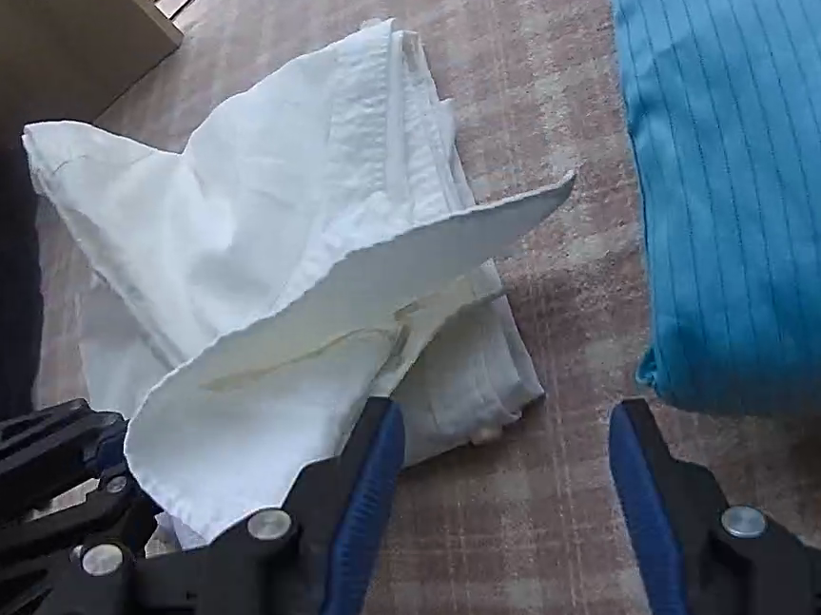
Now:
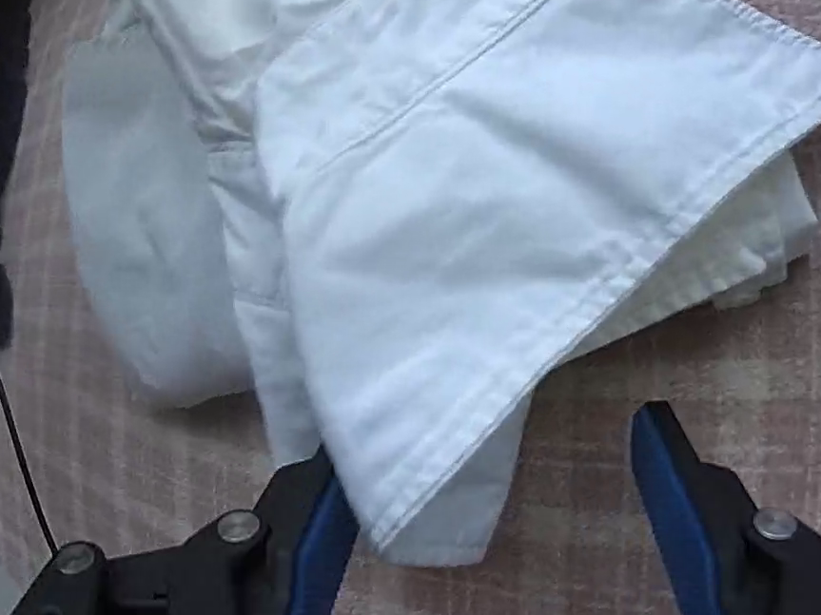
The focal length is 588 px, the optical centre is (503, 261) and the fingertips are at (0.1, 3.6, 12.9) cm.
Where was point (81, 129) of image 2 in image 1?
[93, 349]
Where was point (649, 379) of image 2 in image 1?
[453, 491]
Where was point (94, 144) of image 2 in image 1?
[104, 359]
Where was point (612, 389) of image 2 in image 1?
[432, 499]
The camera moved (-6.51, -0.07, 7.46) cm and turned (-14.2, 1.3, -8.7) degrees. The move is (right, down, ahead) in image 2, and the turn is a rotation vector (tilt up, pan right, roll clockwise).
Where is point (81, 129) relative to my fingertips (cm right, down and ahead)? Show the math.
In image 1: (93, 349)
Lens distortion: too large to triangulate
Depth by eye ≈ 17.4 cm
Right of the camera ≈ -15.8 cm
Down from the camera ≈ -4.9 cm
Offset = (right, down, depth) − fingertips = (-15.8, -4.9, 17.4) − (0.1, 3.6, 12.9) = (-15.9, -8.5, 4.5) cm
Between the fingers? no
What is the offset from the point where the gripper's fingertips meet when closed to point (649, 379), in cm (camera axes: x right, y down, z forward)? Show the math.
In image 1: (453, 491)
Lens distortion: small
Without the rotation = (453, 491) rotated by (14.2, -1.3, 8.7) degrees = (421, 325)
Parallax in x = 421 − 649 = -228 px
Pixels from centre = 421 − 503 = -82 px
Depth = (focal length × move right − pixels from centre × move ahead) ÷ parallax = (588 × (-6.51) − (-82) × 7.46) ÷ (-228) = (-3827.88 − (-611.72)) ÷ (-228) = -3216.16 ÷ (-228) = 14.1 cm
Right of the camera = (x − centre x) × depth ÷ focal length = (649 − 503) × 14.1 ÷ 588 = 3.5 cm
Down from the camera = (y − centre y) × depth ÷ focal length = (379 − 261) × 14.1 ÷ 588 = 2.8 cm
Offset = (right, down, depth) − fingertips = (3.5, 2.8, 14.1) − (0.1, 3.6, 12.9) = (3.4, -0.8, 1.2) cm
Between the fingers? maybe
